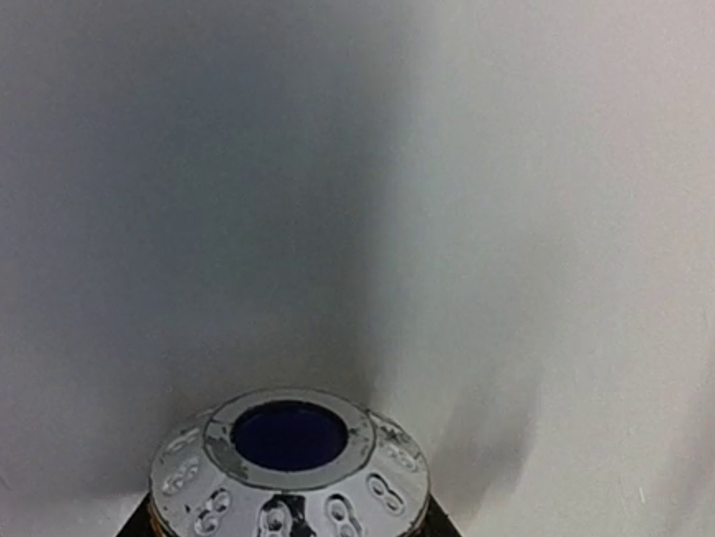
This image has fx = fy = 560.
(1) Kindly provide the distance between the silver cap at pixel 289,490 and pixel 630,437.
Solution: ~12.9 cm
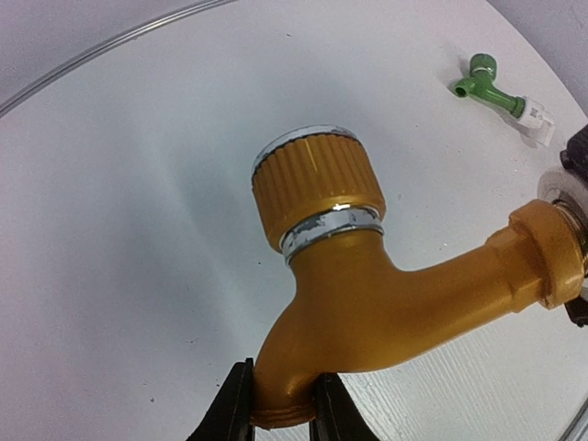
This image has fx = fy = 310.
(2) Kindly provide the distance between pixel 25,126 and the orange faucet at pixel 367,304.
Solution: ~40.0 cm
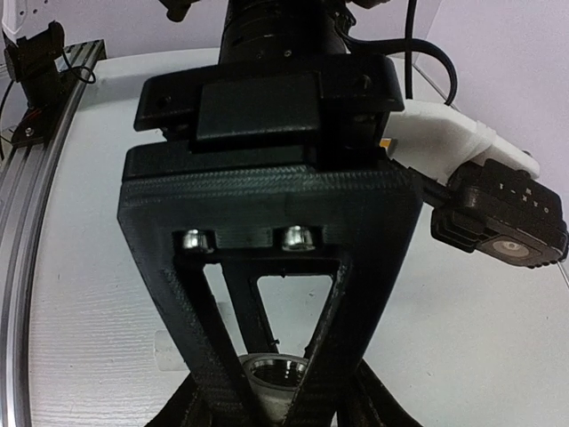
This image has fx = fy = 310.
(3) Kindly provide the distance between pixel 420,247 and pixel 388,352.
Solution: ~13.3 cm
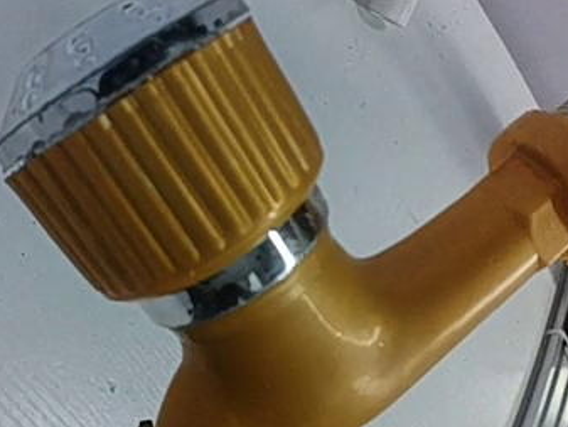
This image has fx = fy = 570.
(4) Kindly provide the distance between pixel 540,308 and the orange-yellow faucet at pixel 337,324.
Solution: ~51.9 cm
